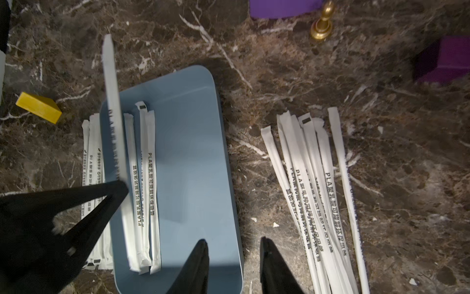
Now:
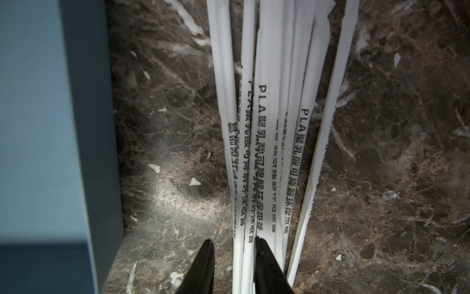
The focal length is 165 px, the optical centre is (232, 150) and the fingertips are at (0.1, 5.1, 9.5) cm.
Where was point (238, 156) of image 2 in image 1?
[295, 206]
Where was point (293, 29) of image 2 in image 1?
[305, 140]
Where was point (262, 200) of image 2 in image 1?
[317, 230]
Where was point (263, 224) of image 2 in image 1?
[323, 247]
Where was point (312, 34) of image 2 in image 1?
[317, 137]
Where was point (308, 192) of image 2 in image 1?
[351, 223]
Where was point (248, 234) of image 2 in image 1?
[315, 255]
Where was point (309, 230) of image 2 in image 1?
[367, 254]
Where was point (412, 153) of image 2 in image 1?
[436, 181]
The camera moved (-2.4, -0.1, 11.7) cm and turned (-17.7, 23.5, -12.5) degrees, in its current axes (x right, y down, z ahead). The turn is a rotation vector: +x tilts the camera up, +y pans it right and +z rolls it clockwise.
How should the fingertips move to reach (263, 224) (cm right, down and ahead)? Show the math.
Match in image 1: (323, 247)
Lens distortion: small, but non-square pixels can throw off triangulation
Depth by eye: about 12.4 cm
Right of the camera: about 2.3 cm
Down from the camera: about 5.2 cm
From the fingertips = (right, down, depth) - fingertips = (2.3, 5.2, 12.4) - (0.1, 5.1, 9.5) = (2.2, 0.1, 2.9) cm
Between the fingers? no
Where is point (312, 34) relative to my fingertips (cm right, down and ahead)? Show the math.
Match in image 1: (317, 137)
Lens distortion: small, but non-square pixels can throw off triangulation
Depth by eye: about 9.9 cm
Right of the camera: about 4.8 cm
Down from the camera: about -6.5 cm
From the fingertips = (right, down, depth) - fingertips = (4.8, -6.5, 9.9) - (0.1, 5.1, 9.5) = (4.7, -11.6, 0.4) cm
Between the fingers? no
